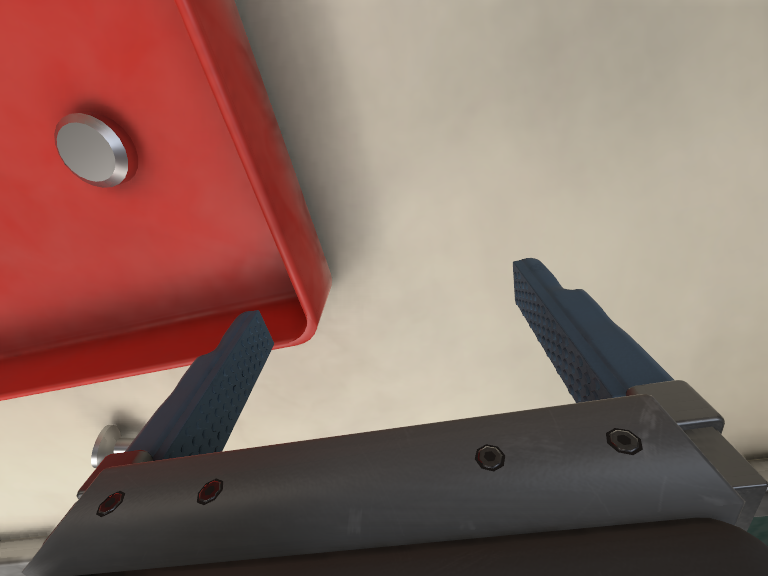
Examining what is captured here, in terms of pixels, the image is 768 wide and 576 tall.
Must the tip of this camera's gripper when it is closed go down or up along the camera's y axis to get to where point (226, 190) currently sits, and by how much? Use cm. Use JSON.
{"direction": "up", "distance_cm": 6.8}

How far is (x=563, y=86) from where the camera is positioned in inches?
7.50

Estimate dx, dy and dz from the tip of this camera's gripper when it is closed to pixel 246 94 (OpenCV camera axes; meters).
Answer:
(-0.065, -0.098, 0.009)

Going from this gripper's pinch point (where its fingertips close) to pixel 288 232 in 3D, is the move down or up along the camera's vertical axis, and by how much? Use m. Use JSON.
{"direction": "up", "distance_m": 0.036}

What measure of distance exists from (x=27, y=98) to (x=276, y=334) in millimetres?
190

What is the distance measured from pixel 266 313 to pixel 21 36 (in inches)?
7.57

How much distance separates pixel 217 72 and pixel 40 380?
24.1 cm

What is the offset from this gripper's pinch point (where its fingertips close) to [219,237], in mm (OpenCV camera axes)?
(-109, -41, 77)

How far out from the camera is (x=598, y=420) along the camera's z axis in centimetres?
5.9

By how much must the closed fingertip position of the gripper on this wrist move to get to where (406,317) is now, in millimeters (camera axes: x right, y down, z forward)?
(17, 15, 110)

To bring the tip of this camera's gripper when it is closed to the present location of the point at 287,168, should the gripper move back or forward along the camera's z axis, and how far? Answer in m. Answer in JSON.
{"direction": "forward", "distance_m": 0.044}

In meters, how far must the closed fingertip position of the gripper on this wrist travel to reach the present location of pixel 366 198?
0.095

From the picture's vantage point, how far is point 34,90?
193 mm

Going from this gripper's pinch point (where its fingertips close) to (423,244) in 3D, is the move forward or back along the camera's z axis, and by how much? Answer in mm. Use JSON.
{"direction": "forward", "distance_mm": 82}

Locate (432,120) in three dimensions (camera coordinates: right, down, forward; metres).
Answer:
(0.028, -0.096, 0.200)

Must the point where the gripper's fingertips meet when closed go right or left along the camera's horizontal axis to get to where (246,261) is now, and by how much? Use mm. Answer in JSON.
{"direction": "left", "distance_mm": 95}

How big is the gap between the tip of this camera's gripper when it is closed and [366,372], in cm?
15.2

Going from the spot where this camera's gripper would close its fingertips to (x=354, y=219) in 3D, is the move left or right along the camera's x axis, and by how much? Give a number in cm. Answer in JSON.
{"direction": "left", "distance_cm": 2.0}

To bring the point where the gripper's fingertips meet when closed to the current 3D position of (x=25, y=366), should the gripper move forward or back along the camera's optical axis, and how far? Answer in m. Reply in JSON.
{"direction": "forward", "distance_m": 0.107}

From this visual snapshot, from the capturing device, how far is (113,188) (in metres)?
0.218
